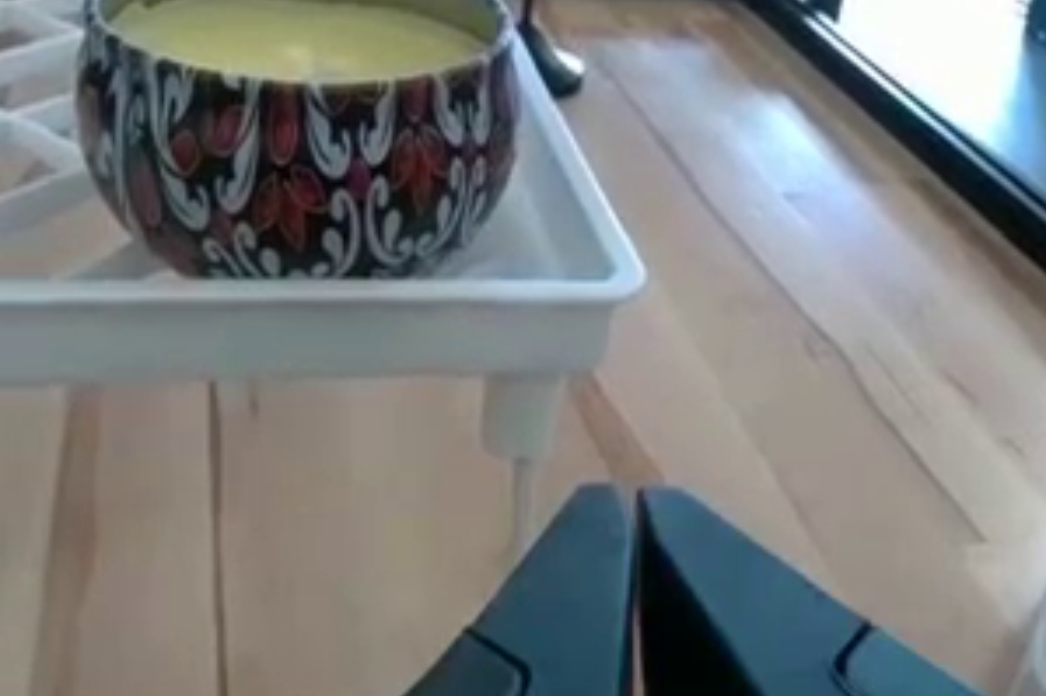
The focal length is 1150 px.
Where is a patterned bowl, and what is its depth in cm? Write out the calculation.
Pixel: (278, 180)
Edge pixels: (78, 106), (516, 106)
Span in pixels = 516 - 78 = 438 px
Actual span: about 5.8 cm
Depth = focal length * actual span / span in pixels = 1150 * 5.8 / 438 = 15.2 cm
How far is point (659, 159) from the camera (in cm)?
56.2
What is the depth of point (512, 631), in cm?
7.6
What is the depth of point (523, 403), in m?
0.165
